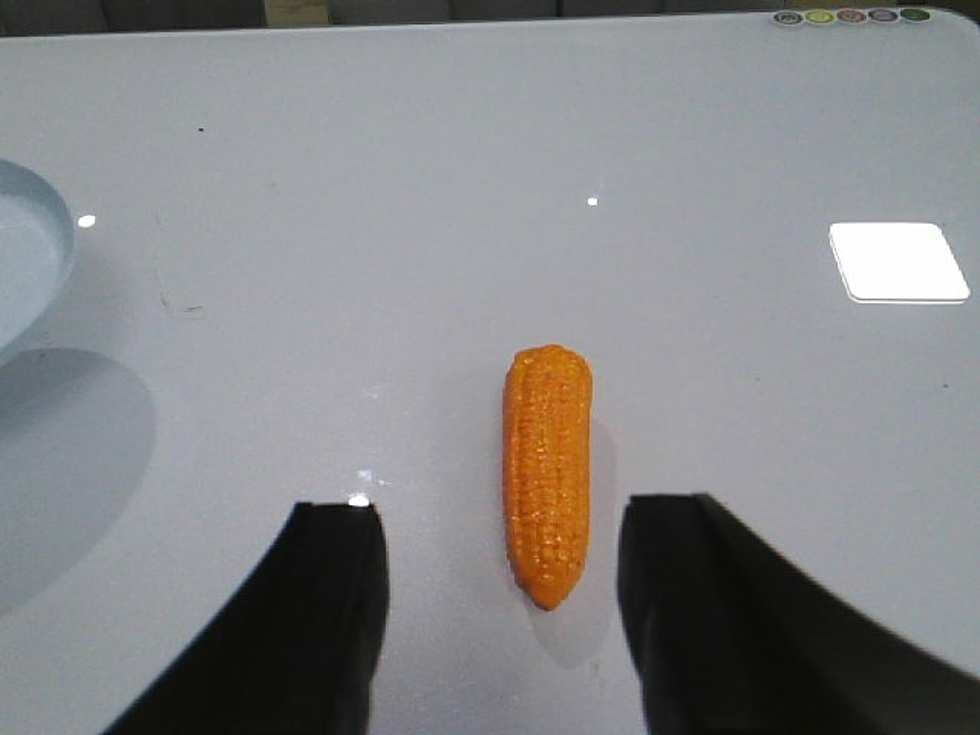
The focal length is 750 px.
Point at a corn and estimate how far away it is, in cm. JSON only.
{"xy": [548, 378], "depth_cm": 37.8}
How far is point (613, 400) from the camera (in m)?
0.420
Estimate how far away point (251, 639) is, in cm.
8.4
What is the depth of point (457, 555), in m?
0.363
